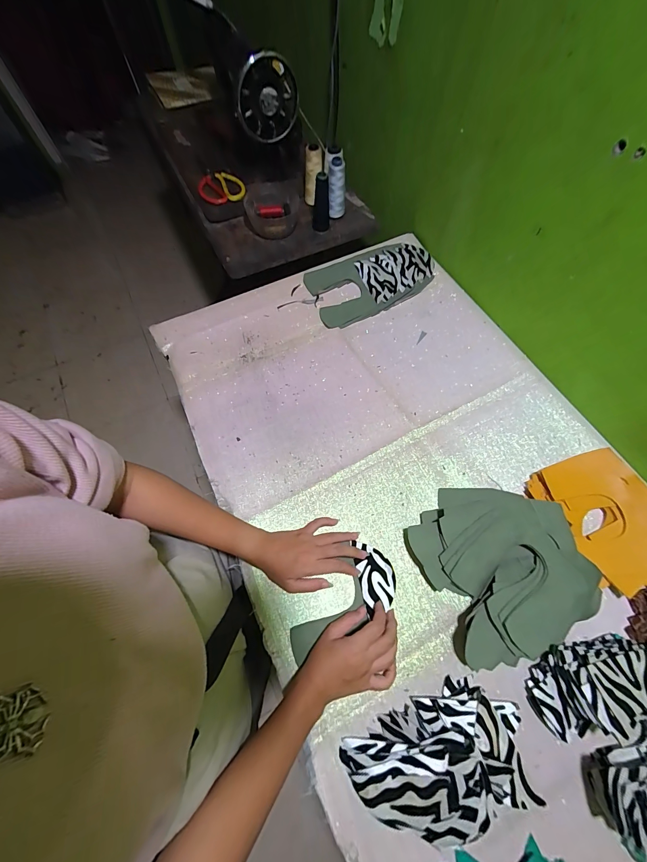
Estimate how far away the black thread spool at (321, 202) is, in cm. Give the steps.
Opposite edges: (321, 171), (321, 232)
Actual size ~ 13.5 cm
Size in pixels = 232 - 171 = 61 px
Focal length ~ 320 px
Distance from the camera = focal length * actual size / size in pixels = 320 * 13.5 / 61 = 70.8 cm
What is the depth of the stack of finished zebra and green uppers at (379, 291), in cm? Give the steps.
Opposite edges: (312, 296), (430, 255)
Actual size ~ 26.5 cm
Size in pixels = sqrt((430 - 312)**2 + (296 - 255)**2) = 125 px
Distance from the camera = focal length * actual size / size in pixels = 320 * 26.5 / 125 = 67.8 cm
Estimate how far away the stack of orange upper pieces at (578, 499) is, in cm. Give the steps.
Opposite edges: (547, 466), (646, 586)
Actual size ~ 23.1 cm
Size in pixels = sqrt((646 - 547)**2 + (586 - 466)**2) = 156 px
Distance from the camera = focal length * actual size / size in pixels = 320 * 23.1 / 156 = 47.4 cm
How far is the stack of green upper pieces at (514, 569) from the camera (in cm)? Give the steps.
Opposite edges: (449, 489), (532, 661)
Actual size ~ 26.4 cm
Size in pixels = sqrt((532 - 449)**2 + (661 - 489)**2) = 191 px
Distance from the camera = focal length * actual size / size in pixels = 320 * 26.4 / 191 = 44.2 cm
